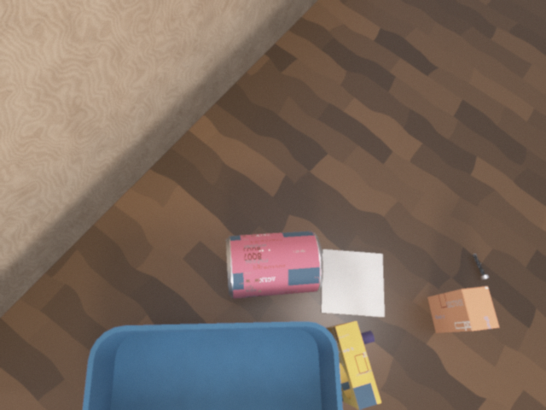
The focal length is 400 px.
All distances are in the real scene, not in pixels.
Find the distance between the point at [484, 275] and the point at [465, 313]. 11.9 cm.
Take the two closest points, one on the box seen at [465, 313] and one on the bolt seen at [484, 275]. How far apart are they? 5.0 cm.
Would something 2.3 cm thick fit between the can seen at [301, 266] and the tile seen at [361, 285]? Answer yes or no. No.
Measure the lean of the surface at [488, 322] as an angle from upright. 90°.
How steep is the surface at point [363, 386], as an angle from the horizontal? 0°.
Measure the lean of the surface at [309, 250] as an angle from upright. 81°.
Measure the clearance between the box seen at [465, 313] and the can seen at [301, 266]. 15.2 cm.
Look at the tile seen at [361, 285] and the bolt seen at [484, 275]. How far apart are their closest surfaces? 12.8 cm.
